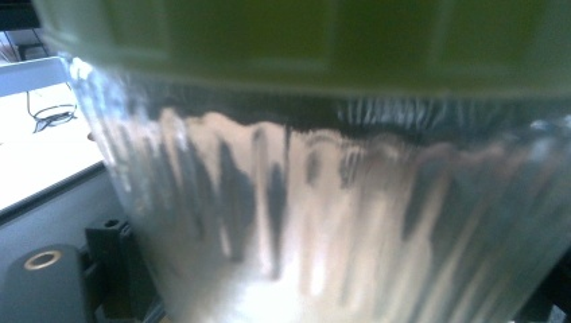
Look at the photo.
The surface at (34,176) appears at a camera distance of 0.34 metres.
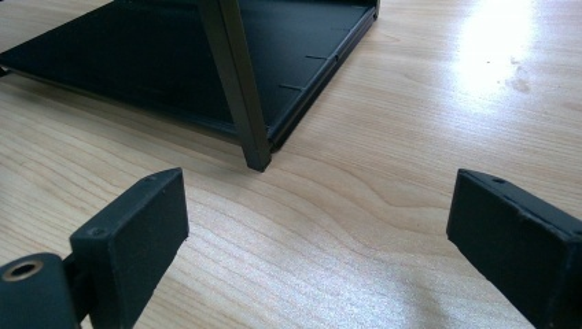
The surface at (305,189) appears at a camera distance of 0.15 metres.
